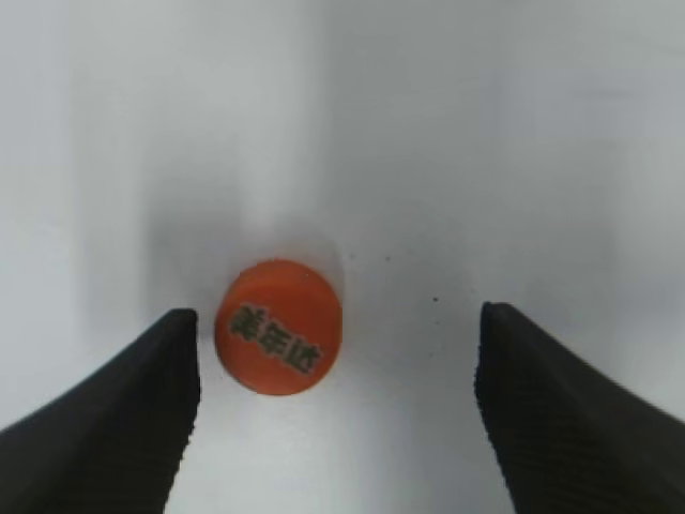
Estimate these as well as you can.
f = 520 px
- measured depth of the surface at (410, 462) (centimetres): 13
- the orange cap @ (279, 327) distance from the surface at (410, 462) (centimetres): 6
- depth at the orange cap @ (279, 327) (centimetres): 10
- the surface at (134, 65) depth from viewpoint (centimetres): 12
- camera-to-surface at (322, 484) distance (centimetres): 14
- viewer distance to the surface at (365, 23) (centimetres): 11
